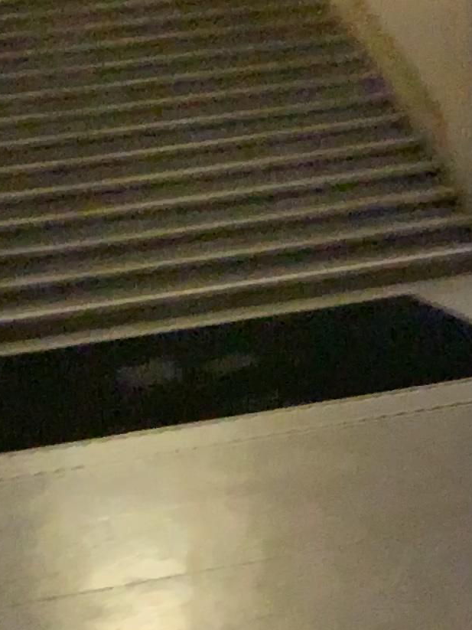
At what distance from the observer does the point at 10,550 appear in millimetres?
3862

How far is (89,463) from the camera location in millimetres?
4641

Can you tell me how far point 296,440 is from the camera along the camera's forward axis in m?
4.72

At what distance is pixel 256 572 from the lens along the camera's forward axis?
3.53 metres

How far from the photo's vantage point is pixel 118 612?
3347 mm

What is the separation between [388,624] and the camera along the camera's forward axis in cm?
314
